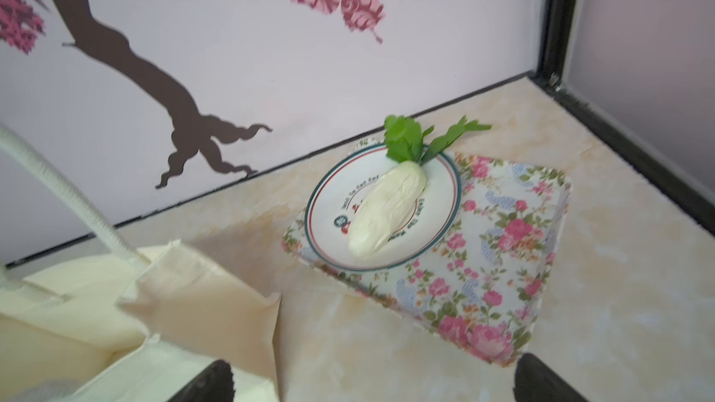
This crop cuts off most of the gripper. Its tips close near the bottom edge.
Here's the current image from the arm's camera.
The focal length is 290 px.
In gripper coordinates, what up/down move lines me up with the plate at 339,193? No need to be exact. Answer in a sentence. Shift 7 cm down.
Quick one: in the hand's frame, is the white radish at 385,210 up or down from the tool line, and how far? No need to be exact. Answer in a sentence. The gripper should go 5 cm down.
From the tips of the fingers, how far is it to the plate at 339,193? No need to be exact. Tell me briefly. Around 32 cm to the plate.
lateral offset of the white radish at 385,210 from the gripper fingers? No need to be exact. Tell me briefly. Around 1 cm right.
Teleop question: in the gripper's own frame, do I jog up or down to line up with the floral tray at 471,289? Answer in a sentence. Shift down.
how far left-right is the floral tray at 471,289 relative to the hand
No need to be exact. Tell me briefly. Close to 9 cm right.
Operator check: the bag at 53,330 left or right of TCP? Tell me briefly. Left for the bag.
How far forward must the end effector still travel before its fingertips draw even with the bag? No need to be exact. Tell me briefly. 14 cm more.
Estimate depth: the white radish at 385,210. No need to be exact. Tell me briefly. Around 32 cm.
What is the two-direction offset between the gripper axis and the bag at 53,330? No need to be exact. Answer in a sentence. It's 32 cm left and 14 cm down in the gripper's frame.
